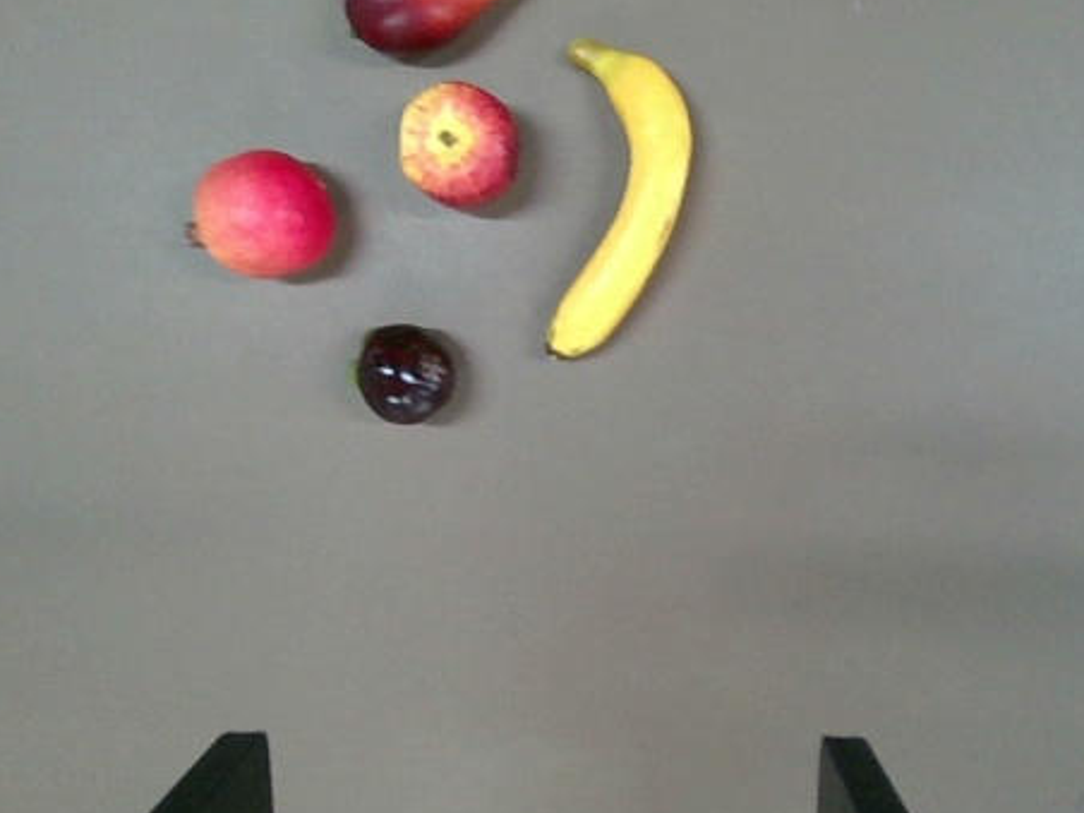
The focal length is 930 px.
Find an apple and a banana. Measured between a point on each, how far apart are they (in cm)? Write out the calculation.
Apple: at (461, 147), depth ~ 51.9 cm
Banana: at (627, 202), depth ~ 54.9 cm
Offset in the image plane ~ 9.6 cm
Depth offset = 54.9 - 51.9 = 3.0 cm
Total distance = sqrt(offset in the image plane**2 + depth offset**2) = sqrt(9.6**2 + 3.0**2) = 10.1 cm
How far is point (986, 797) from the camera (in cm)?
61.5
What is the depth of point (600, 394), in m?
0.60
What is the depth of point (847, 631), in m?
0.61
